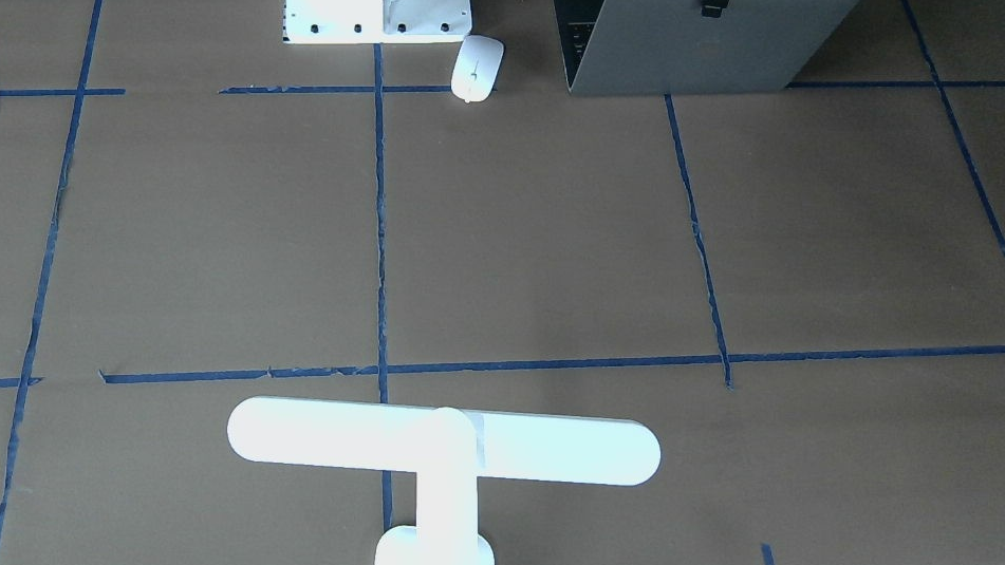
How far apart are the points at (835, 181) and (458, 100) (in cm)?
51.4
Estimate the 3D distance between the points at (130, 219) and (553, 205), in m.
0.53
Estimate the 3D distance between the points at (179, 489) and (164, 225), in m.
0.32
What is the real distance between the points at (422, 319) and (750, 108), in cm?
55.8
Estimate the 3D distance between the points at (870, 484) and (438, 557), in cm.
61.6
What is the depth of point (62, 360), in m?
0.82
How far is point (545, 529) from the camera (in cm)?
77.4
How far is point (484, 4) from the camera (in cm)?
106.3
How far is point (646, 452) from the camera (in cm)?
46.4
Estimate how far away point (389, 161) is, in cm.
95.6
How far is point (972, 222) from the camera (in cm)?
95.7
